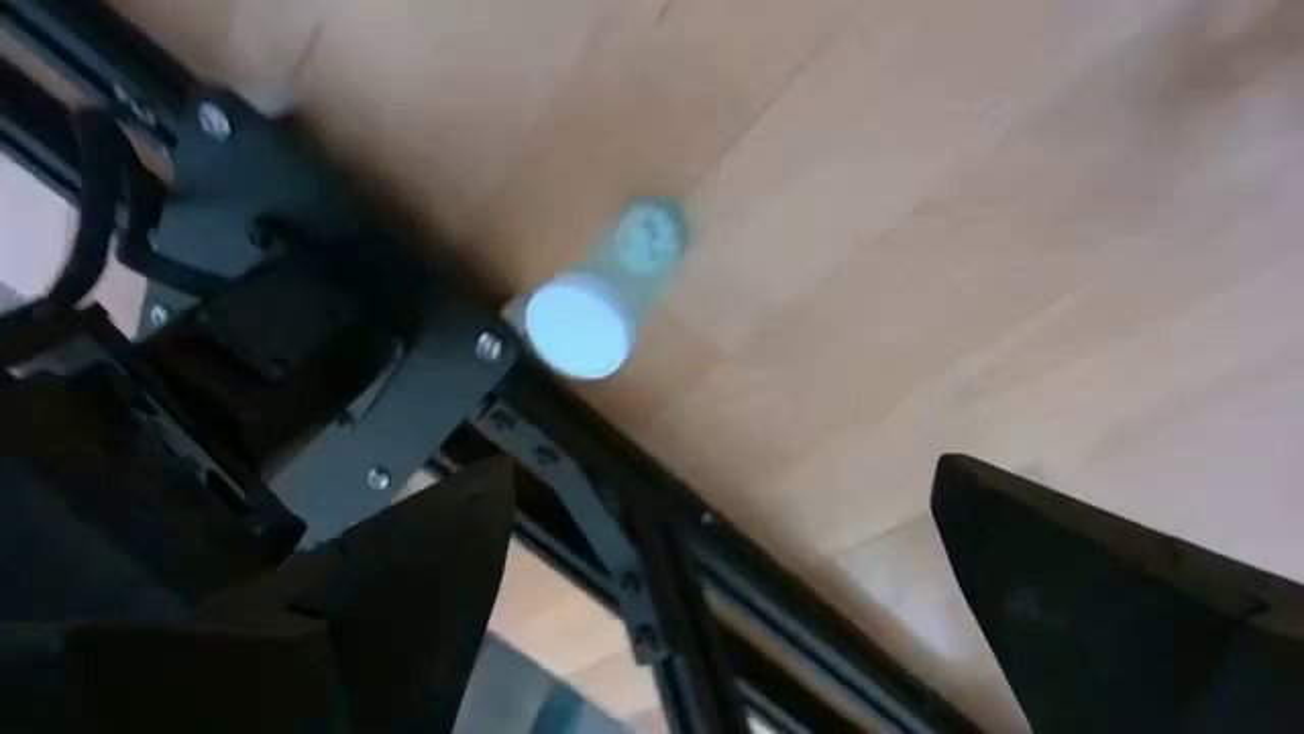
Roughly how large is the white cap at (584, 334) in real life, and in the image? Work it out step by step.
Physical size: about 2.7 cm
Edges: (549, 281), (610, 373)
Size in pixels = sqrt((610 - 549)^2 + (373 - 281)^2) = 110 px
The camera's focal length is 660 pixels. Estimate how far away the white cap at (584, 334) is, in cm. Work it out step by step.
Distance = focal length * physical size / size in pixels = 660 * 2.7 / 110 = 16.2 cm
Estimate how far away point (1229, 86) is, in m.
0.14
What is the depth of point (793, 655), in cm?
28.3
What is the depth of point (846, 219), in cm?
18.7
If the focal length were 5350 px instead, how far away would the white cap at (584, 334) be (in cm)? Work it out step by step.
Distance = focal length * physical size / size in pixels = 5350 * 2.7 / 110 = 131.3 cm
